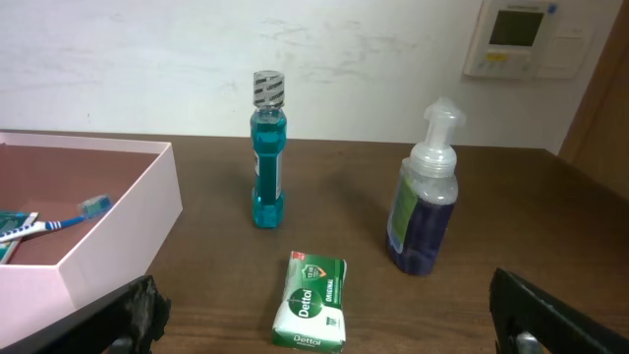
Question: If the green soap pack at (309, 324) is dragged toward the bottle at (427, 192), which side of the green soap pack trails, right or left? Answer in JSON.
Answer: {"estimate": "left"}

Question: To slide the bottle at (427, 192) horizontally in the image until it touches the green soap pack, which way does the bottle at (427, 192) move, right or left? Answer in JSON.
Answer: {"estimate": "left"}

